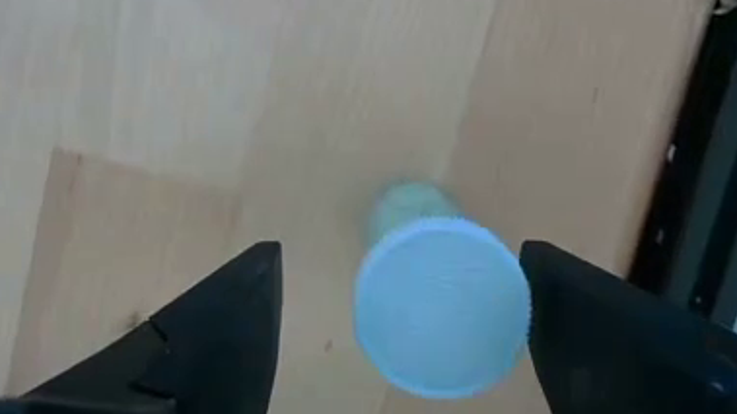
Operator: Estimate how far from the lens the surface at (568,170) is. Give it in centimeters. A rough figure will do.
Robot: 15 cm, roughly.
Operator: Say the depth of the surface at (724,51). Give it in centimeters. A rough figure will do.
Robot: 15 cm.
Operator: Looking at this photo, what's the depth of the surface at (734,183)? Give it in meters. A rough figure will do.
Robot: Around 0.16 m.
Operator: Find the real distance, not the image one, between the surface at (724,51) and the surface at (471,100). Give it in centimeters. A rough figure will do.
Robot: Close to 6 cm.
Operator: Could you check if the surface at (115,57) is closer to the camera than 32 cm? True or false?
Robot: true
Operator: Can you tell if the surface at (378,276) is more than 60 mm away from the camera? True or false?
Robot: true
